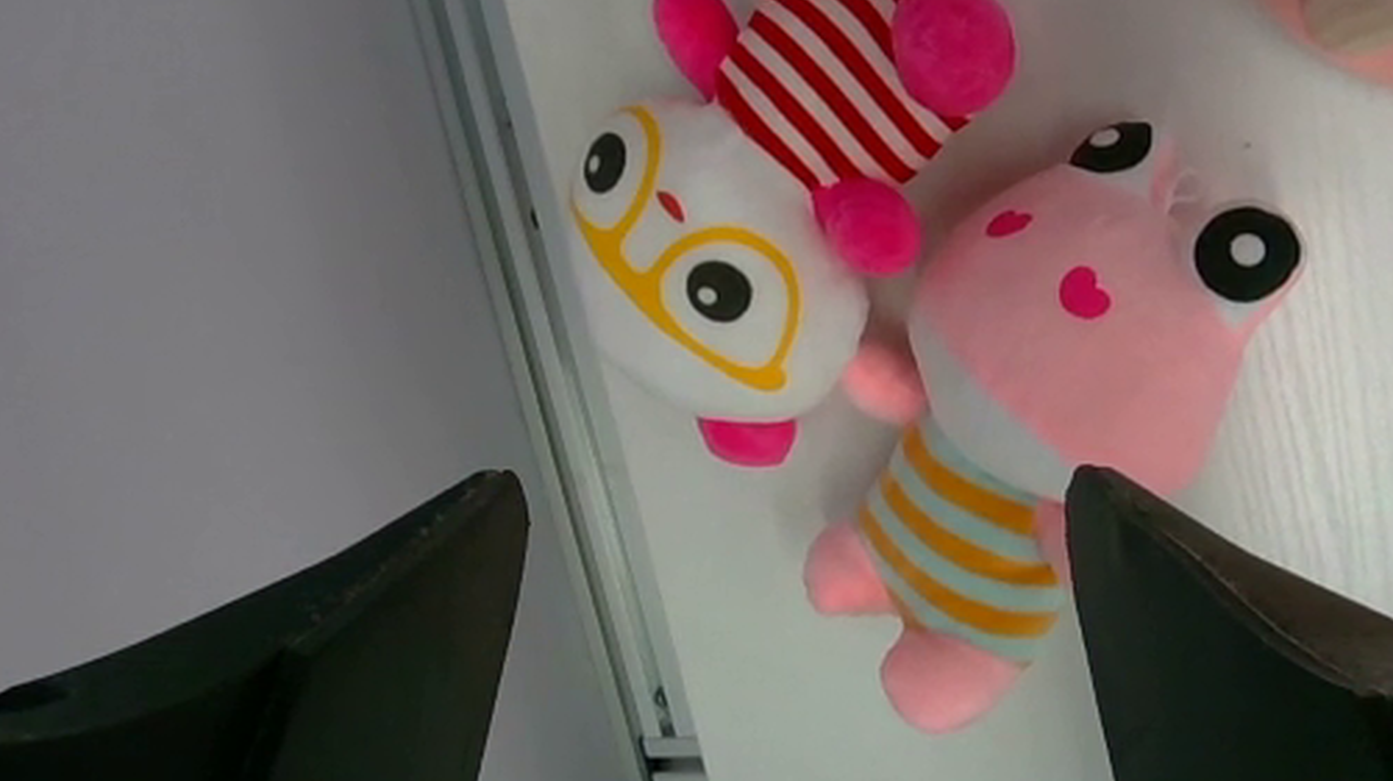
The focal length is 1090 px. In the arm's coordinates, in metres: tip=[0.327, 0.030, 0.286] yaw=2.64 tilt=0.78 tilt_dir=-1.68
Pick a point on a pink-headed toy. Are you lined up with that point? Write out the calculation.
Pink-headed toy: pixel (1088, 312)
Where the gripper would land if it went straight down: (1022, 327)
Offset right in the picture ≈ 0.018 m
Offset up in the picture ≈ 0.004 m
Picture right, in the arm's axes = (cos(yaw), sin(yaw)) = (cos(2.64), sin(2.64)) = (-0.877, 0.481)
Picture up, in the arm's axes = (-sin(yaw), cos(yaw)) = (-0.481, -0.877)
Move = offset right * picture right + offset up * picture up = 0.018 * (-0.877, 0.481) + 0.004 * (-0.481, -0.877) = (-0.018, 0.005) m
Goal = tip + move = (0.327, 0.030) + (-0.018, 0.005) = (0.309, 0.035) m
Length of the move = sqrt((-0.018)^2 + 0.005^2) = 0.019 m
Lined up (within 0.02 m)? 0.019 < 0.02, so yes
